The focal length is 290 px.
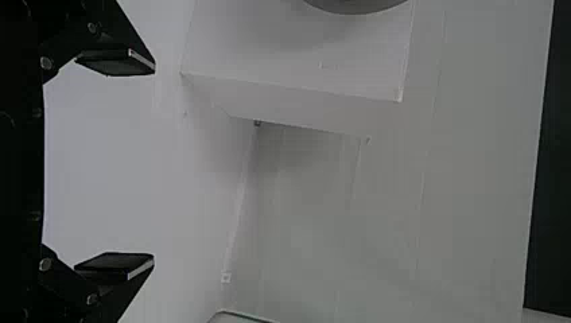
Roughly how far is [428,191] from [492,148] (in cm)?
26.8

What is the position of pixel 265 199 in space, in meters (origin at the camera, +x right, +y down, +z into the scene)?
(-0.076, 0.129, 1.058)

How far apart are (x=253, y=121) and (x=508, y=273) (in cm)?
99.6

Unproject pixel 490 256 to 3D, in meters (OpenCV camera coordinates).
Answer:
(0.676, 0.306, 0.953)

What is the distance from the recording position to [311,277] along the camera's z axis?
1.001 m

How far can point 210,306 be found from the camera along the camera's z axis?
935 millimetres

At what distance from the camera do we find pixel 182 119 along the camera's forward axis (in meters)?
0.580

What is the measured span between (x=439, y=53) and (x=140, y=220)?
1.115 m

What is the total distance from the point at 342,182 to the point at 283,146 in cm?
25.3

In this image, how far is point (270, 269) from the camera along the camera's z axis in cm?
102.1

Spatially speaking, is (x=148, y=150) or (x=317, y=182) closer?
(x=148, y=150)

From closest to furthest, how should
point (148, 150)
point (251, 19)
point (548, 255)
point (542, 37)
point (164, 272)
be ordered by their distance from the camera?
point (148, 150)
point (251, 19)
point (164, 272)
point (548, 255)
point (542, 37)

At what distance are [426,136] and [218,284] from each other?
0.884 meters

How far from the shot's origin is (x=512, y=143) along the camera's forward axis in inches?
39.21

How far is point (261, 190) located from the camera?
3.493 ft

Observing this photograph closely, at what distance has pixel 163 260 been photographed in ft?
1.982

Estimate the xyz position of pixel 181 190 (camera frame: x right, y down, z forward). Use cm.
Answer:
(-22.8, 5.7, 62.6)

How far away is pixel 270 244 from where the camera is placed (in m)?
1.034

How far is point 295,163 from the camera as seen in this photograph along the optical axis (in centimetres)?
106.5

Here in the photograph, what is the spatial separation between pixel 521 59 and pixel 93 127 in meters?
1.316

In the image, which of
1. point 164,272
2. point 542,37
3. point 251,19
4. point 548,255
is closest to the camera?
point 251,19

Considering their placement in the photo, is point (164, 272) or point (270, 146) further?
point (270, 146)

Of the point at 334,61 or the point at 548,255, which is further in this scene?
the point at 548,255
